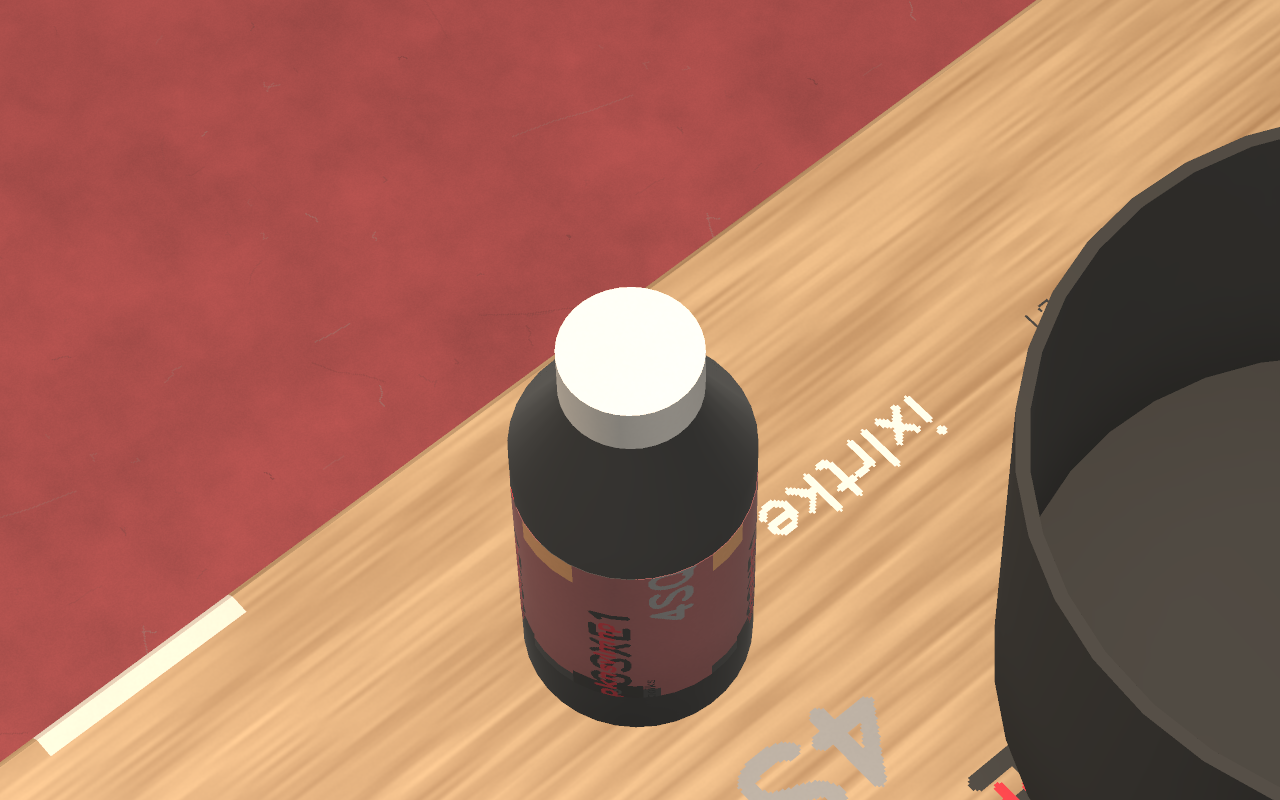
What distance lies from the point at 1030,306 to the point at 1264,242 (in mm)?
75

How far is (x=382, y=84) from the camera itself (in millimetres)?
1821

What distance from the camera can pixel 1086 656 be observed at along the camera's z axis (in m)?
0.709

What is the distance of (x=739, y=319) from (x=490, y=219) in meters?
0.927

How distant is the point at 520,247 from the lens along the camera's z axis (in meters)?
1.770

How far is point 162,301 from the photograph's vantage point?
1.757m

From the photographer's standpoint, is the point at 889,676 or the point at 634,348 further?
the point at 889,676

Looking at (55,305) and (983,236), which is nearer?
(983,236)

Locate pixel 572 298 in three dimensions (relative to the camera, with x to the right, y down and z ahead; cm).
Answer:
(-3.3, -4.9, 175.5)

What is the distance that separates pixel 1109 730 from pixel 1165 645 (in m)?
0.092

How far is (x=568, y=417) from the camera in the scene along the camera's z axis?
72.3 centimetres

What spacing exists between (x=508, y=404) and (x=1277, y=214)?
18.4cm

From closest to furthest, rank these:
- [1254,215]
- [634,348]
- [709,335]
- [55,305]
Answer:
1. [634,348]
2. [1254,215]
3. [709,335]
4. [55,305]

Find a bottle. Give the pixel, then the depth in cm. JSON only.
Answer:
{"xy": [634, 513], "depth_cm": 73.0}

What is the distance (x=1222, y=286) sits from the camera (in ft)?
2.663

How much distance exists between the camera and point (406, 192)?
178.8cm

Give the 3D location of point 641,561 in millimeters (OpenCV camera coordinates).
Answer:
(0, 33, 738)

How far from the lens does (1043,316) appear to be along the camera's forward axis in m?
0.746
